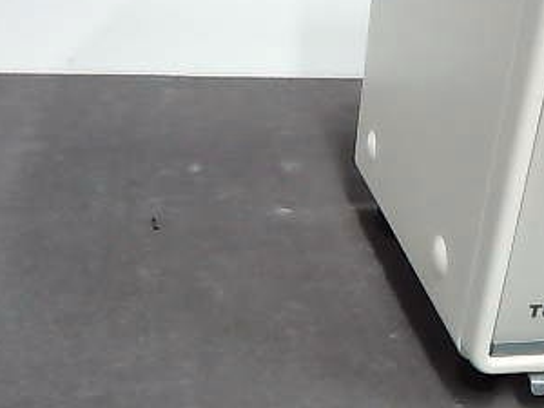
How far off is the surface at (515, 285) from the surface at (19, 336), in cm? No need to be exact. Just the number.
22
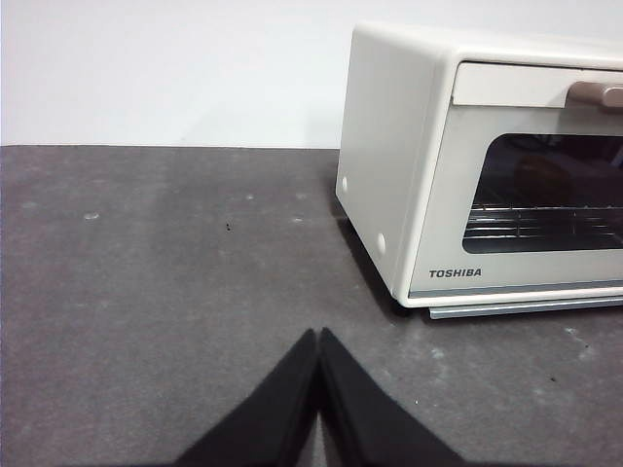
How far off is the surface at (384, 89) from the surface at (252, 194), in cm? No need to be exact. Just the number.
27
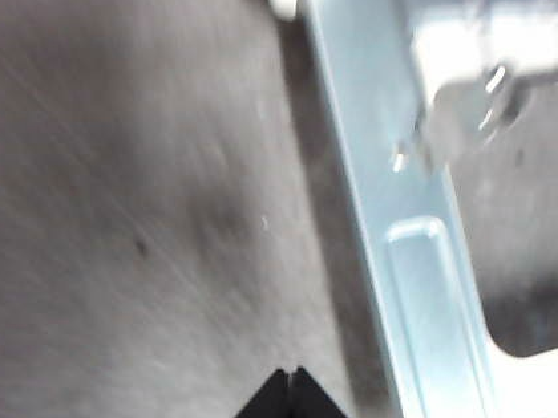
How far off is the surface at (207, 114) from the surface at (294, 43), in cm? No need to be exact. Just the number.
4
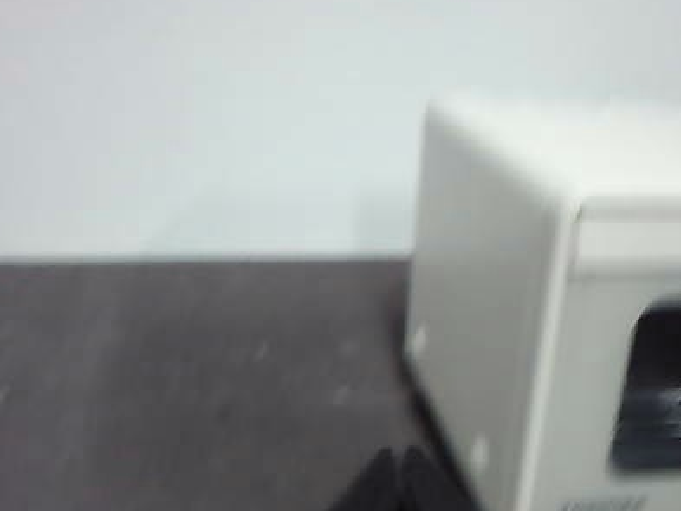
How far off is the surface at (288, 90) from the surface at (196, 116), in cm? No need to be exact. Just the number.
9
